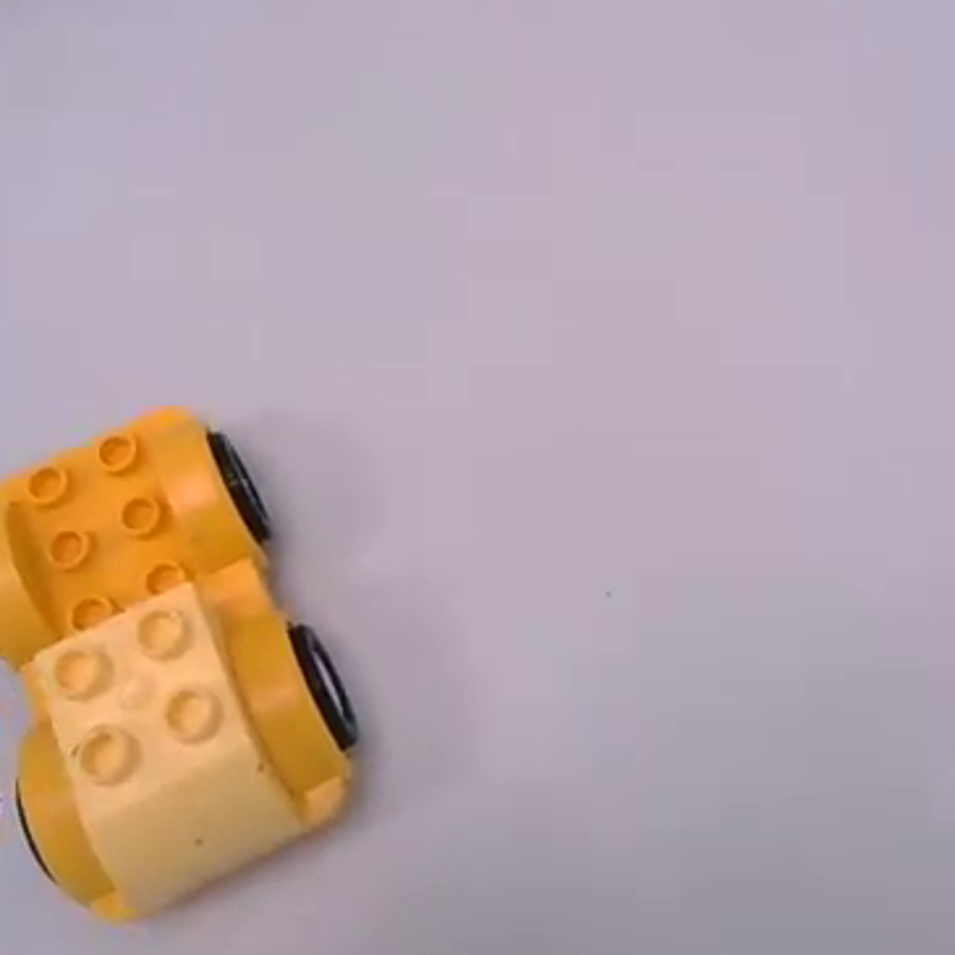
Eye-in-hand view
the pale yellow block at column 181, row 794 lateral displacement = left 5.1 cm
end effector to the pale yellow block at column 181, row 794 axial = 5.6 cm
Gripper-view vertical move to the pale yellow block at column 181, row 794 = down
